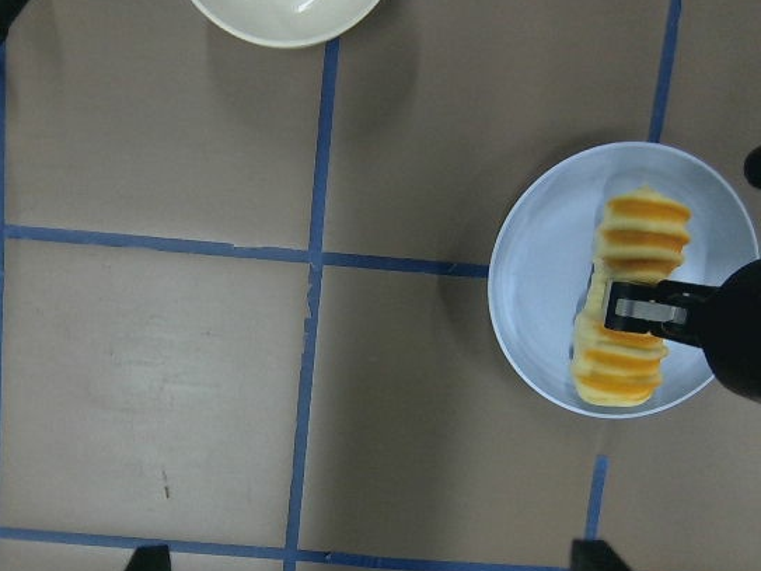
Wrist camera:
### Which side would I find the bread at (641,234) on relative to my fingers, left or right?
right

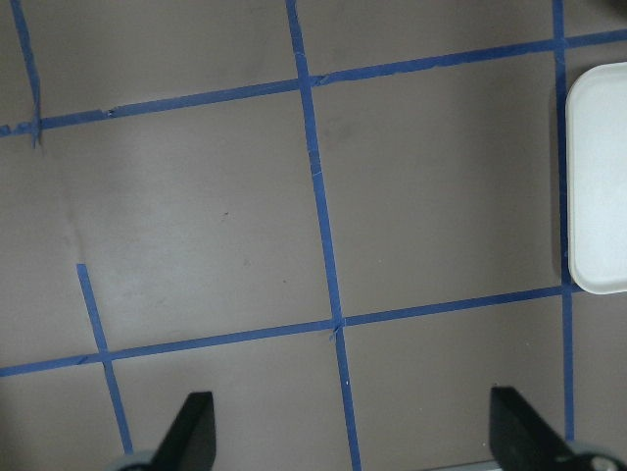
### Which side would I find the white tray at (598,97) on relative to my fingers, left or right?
right

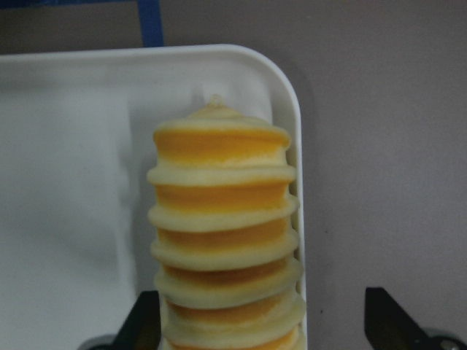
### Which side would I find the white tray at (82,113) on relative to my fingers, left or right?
left

